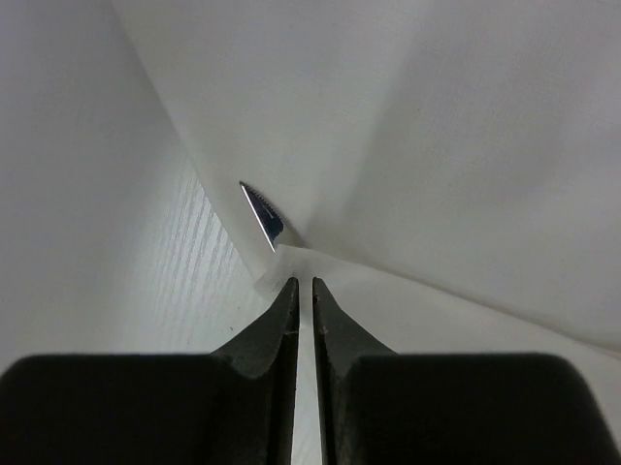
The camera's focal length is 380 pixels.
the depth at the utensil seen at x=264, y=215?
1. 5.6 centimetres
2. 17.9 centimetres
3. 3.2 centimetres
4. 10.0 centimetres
2

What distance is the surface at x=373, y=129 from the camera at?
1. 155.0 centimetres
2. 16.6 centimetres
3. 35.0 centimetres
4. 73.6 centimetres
2

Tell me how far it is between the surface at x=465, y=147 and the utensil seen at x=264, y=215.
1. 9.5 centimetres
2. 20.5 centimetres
1

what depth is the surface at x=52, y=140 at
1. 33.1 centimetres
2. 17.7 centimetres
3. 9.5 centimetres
2

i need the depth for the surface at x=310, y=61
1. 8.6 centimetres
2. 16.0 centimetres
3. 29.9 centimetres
2

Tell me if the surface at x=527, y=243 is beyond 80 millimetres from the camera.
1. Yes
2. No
1

